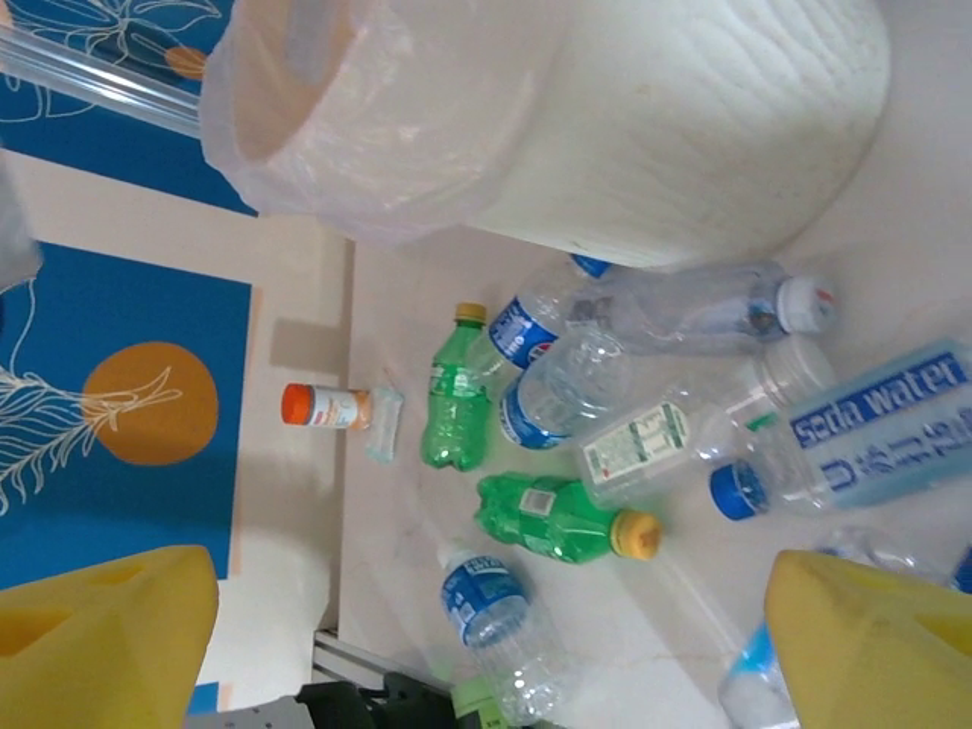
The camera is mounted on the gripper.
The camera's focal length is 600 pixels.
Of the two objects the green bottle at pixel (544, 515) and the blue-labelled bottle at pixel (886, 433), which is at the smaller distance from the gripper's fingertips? the blue-labelled bottle
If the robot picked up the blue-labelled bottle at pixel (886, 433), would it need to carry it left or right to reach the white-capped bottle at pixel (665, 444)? left
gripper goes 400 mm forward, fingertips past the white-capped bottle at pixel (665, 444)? yep
